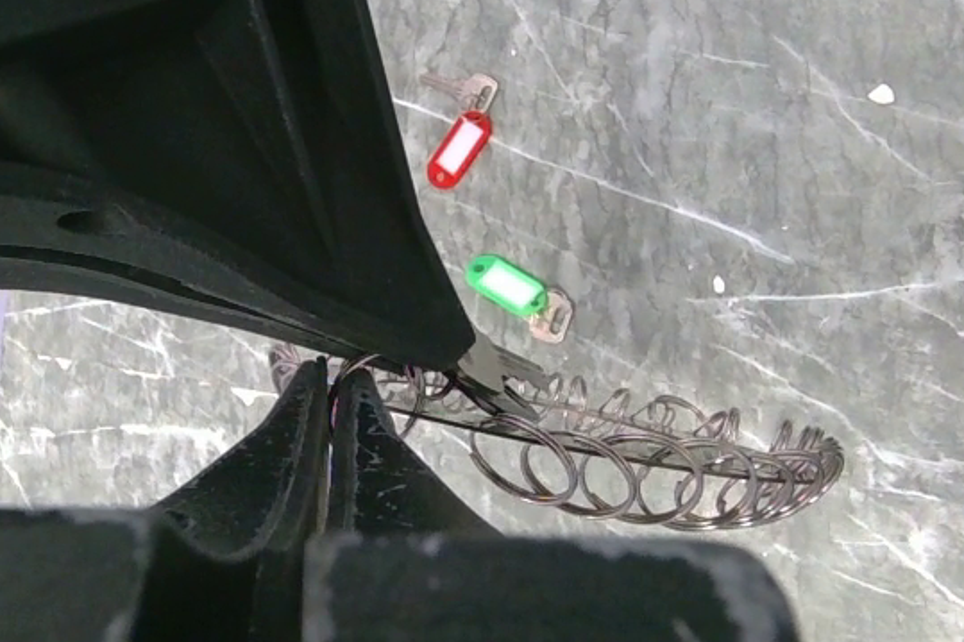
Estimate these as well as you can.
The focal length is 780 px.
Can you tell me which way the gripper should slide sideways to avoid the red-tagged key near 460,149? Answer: left
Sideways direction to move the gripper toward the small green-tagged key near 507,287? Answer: right
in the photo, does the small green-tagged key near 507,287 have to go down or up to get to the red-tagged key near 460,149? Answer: up
